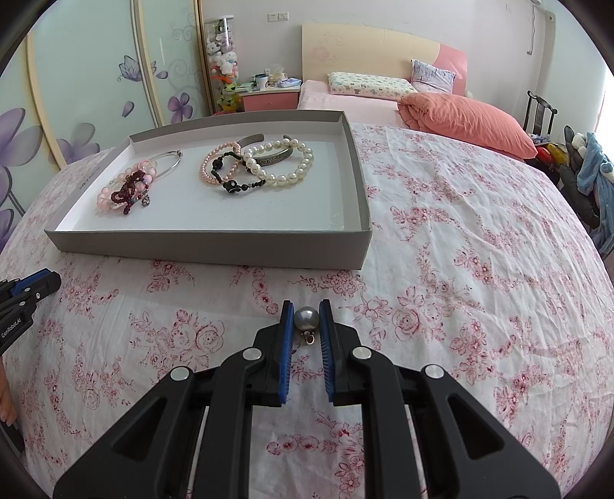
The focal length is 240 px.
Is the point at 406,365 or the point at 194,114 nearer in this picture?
the point at 406,365

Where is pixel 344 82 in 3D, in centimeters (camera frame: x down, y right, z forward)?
(-116.4, 25.9, 134.1)

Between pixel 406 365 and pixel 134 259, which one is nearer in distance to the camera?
pixel 406 365

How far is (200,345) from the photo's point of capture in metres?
0.116

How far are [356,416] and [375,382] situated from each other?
2.00 inches

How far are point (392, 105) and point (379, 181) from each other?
4.738 ft

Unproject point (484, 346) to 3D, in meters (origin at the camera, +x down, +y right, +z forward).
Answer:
(0.060, 0.111, 0.107)

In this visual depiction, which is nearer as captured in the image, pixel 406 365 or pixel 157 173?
pixel 406 365

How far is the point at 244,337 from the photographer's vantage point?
4.72 inches

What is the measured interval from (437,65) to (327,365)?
2.353 metres

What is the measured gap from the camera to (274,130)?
26.5 centimetres

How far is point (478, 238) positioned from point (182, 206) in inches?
10.29

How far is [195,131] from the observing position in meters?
0.268

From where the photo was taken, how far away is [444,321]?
122mm

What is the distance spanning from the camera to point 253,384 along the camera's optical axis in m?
0.066

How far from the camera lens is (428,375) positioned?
0.062 metres

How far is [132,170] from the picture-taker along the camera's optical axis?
0.224 meters

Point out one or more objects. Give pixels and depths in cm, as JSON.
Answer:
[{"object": "grey tray", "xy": [215, 253], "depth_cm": 13.7}, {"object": "flowered bedspread", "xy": [479, 245], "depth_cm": 15.9}]
